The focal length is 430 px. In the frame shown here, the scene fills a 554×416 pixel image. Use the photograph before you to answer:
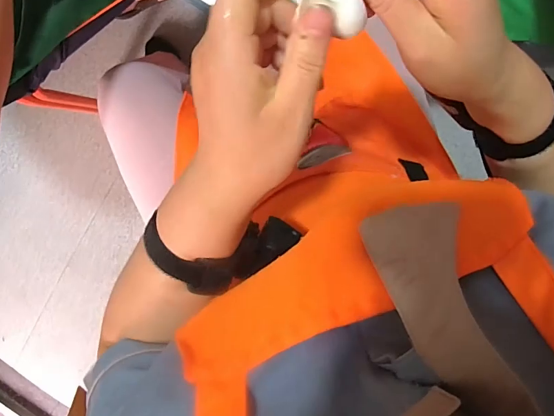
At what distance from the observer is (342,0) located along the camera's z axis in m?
0.185

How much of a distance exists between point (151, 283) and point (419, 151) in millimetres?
363

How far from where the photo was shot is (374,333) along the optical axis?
238 mm

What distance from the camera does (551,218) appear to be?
21.0cm

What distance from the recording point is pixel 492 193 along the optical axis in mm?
251

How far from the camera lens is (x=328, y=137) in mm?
515

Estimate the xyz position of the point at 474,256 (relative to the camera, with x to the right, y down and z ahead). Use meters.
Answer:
(0.122, 0.032, 0.239)

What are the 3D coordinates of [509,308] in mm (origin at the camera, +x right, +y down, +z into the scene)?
(137, 60, 215)

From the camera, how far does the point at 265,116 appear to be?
0.676 ft

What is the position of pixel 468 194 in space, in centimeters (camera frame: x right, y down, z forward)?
(13.0, -0.6, 26.5)

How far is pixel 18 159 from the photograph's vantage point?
1.116 metres

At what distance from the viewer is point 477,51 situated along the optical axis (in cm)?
18.1

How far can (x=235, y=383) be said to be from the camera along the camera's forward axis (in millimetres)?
217
